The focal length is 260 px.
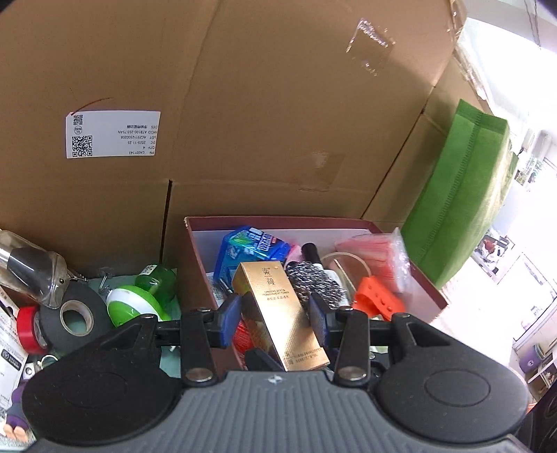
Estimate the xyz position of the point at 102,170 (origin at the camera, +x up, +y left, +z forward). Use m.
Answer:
(0.055, 0.144, 0.178)

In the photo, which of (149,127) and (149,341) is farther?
(149,127)

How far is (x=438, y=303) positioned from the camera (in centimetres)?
28.5

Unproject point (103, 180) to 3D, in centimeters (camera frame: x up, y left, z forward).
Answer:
(4.8, 14.6, 18.5)

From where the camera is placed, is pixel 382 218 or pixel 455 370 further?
pixel 382 218

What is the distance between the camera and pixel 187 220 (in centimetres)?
23.3

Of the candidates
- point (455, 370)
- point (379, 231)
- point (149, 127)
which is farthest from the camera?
point (379, 231)

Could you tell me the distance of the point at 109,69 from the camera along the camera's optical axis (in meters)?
0.128

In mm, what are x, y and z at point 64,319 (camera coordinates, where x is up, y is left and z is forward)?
(-76, 189, 168)

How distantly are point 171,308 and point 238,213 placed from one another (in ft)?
0.428

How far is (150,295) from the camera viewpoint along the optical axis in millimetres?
212

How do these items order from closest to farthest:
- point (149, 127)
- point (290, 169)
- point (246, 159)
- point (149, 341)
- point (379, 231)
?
point (149, 341) < point (149, 127) < point (246, 159) < point (290, 169) < point (379, 231)

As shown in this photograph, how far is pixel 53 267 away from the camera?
0.574 ft

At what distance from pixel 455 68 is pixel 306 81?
1.033 ft

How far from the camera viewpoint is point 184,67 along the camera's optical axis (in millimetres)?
157

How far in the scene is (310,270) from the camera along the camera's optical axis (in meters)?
0.226

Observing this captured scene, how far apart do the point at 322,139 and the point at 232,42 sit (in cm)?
15.2

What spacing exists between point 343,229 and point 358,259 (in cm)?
5.6

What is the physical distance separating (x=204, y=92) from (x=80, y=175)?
0.408ft

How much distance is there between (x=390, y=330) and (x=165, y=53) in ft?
0.705

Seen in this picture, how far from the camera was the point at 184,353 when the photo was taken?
69 millimetres

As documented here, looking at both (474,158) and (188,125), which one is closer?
(188,125)

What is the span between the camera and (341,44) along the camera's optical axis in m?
0.194
